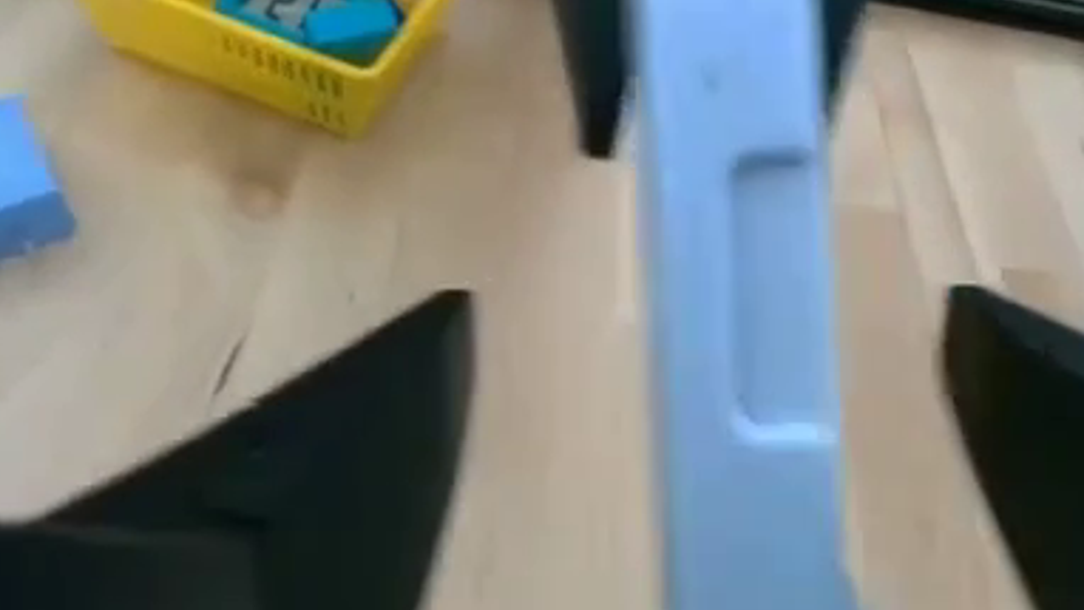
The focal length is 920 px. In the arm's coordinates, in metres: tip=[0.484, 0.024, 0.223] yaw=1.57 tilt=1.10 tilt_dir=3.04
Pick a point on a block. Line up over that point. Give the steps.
Block: at (739, 180)
Going straight down, the gripper lands at: (721, 331)
Error right in the image ~ -0.010 m
Error up in the image ~ -0.010 m (measured in the arm's xy plane; from this camera angle, the point appears above the landing spot)
Image right, in the arm's axes = (cos(yaw), sin(yaw)) = (cos(1.57), sin(1.57)) = (0.001, 1.000)
Image up, in the arm's axes = (-sin(yaw), cos(yaw)) = (-1.000, 0.001)
Move = error right * image right + error up * image up = -0.010 * (0.001, 1.000) + (-0.010) * (-1.000, 0.001) = (0.010, -0.010) m
New position = tip + move = (0.484, 0.024) + (0.010, -0.010) = (0.494, 0.014) m
Distance to move = sqrt(0.010**2 + (-0.010)**2) = 0.014 m
Lined up before the move (within 0.02 m)? 0.014 < 0.02, so yes
